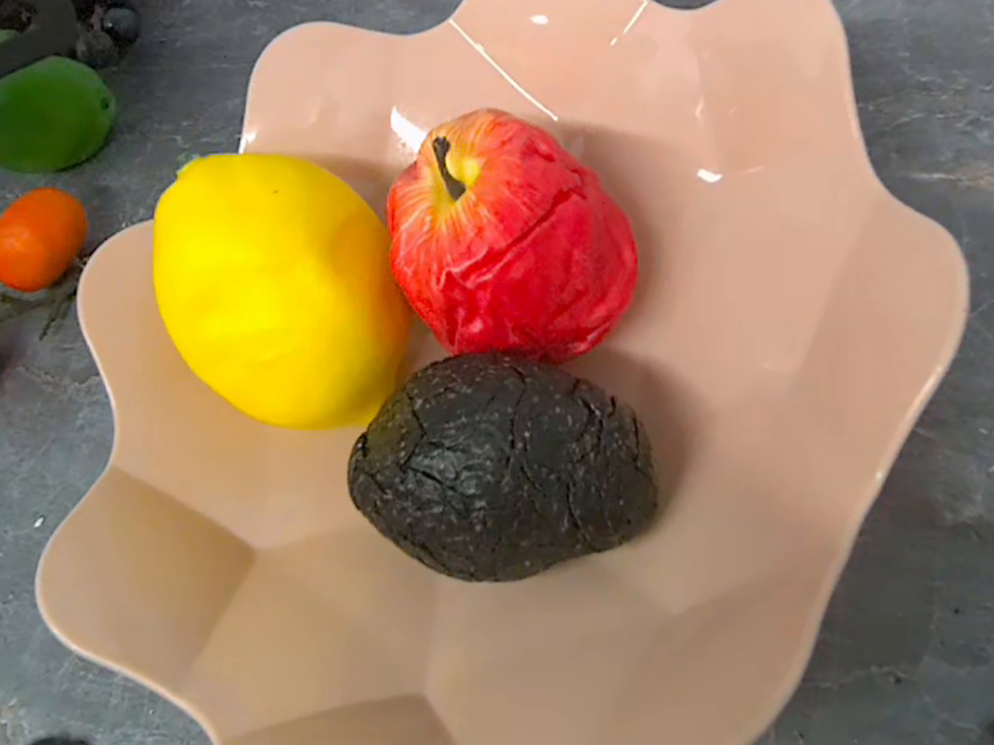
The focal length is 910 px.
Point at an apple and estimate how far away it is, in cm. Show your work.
Position in the image: (509, 238)
Opposite edges: (410, 167), (608, 334)
Size in pixels = sqrt((608 - 410)^2 + (334 - 167)^2) = 259 px
Actual size: about 7.3 cm
Distance from the camera = focal length * actual size / size in pixels = 910 * 7.3 / 259 = 25.6 cm
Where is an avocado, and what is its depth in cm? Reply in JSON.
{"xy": [499, 470], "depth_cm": 22.1}
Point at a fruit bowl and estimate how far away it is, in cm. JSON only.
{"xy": [782, 294], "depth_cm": 25.3}
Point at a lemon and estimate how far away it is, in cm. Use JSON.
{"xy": [276, 288], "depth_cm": 25.1}
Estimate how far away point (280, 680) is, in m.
0.232
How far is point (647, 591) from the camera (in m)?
0.228
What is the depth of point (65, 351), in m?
0.375
